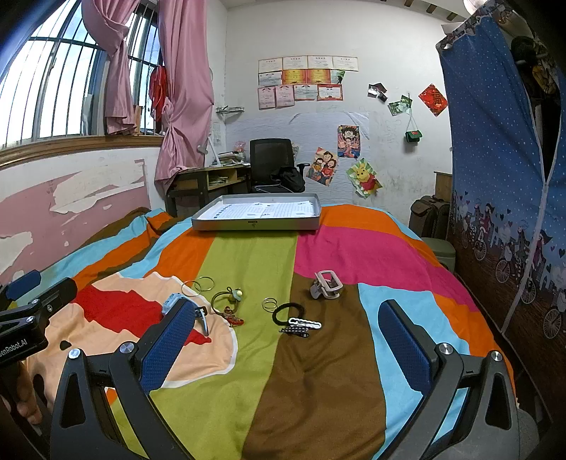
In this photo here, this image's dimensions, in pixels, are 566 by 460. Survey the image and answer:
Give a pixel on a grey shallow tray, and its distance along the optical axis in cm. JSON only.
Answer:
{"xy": [254, 223], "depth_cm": 52.7}

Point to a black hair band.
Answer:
(287, 313)

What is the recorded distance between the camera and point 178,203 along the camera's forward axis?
4.787ft

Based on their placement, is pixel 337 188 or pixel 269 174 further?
pixel 337 188

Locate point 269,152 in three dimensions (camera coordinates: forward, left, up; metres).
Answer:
(2.103, 0.156, 0.877)

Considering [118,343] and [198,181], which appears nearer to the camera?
[118,343]

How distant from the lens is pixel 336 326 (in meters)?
0.323

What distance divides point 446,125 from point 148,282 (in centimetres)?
295.3

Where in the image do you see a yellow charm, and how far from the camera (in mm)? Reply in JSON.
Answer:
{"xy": [226, 297], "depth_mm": 414}

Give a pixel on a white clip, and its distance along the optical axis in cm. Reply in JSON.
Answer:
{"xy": [305, 322], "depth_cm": 34.3}

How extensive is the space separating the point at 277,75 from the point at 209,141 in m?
1.183

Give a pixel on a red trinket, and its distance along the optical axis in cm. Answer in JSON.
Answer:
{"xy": [235, 320], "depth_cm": 35.7}

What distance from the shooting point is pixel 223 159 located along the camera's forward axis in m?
1.971

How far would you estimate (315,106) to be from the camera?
2.034m

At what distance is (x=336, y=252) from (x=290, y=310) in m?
0.180

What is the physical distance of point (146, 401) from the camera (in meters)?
0.039

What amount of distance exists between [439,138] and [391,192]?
940 millimetres

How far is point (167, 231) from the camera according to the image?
709mm

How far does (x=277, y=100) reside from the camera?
2.076 metres

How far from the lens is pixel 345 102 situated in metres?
1.955

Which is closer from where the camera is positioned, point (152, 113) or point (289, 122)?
point (152, 113)

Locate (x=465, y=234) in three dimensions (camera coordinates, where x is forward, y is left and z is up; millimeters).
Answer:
(840, -937, 21)

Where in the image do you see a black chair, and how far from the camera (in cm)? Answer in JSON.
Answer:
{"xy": [270, 159], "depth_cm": 208.6}
